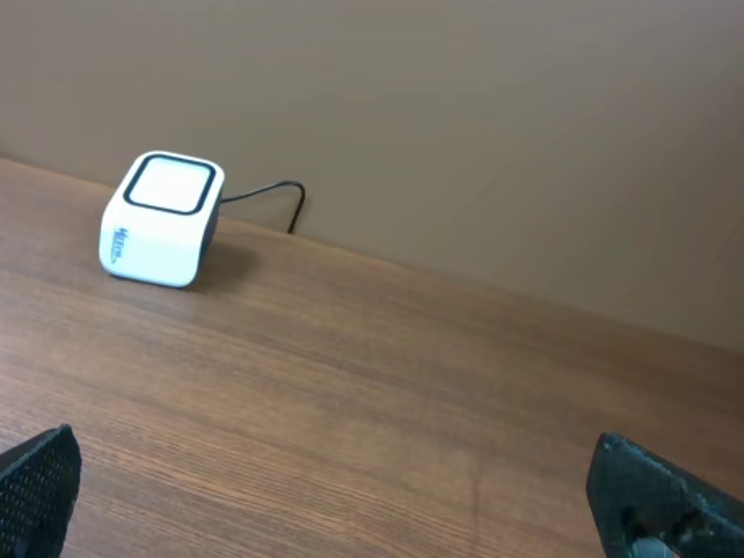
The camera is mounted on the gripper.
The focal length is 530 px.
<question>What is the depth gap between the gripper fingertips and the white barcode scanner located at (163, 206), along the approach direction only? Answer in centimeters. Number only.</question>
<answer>37.7</answer>
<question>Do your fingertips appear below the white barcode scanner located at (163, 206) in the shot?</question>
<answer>yes</answer>
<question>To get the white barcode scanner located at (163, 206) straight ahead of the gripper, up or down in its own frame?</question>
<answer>down</answer>
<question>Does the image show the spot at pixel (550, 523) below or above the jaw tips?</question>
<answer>below</answer>
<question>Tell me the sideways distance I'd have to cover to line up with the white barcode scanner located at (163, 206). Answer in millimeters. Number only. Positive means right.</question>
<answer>-155</answer>
